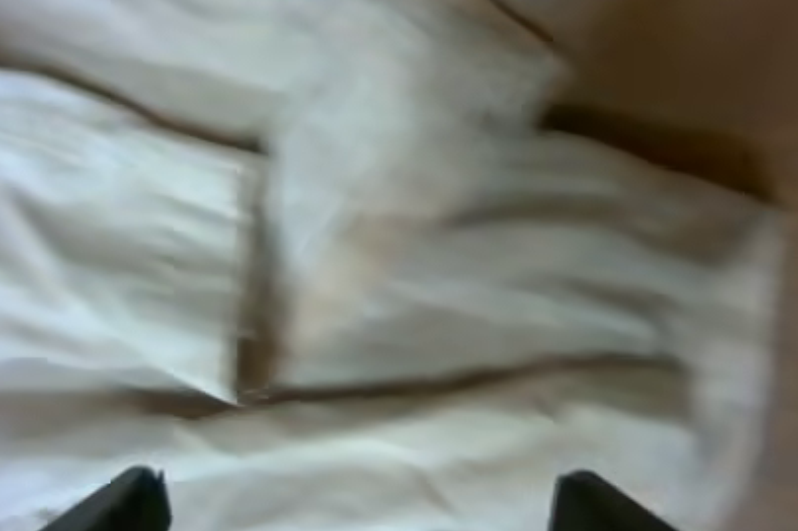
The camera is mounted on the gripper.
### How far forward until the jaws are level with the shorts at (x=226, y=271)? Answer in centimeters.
15.1 centimeters

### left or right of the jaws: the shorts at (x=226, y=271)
left

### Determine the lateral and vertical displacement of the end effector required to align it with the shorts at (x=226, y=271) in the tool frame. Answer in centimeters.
left 5.1 centimeters, down 3.2 centimeters

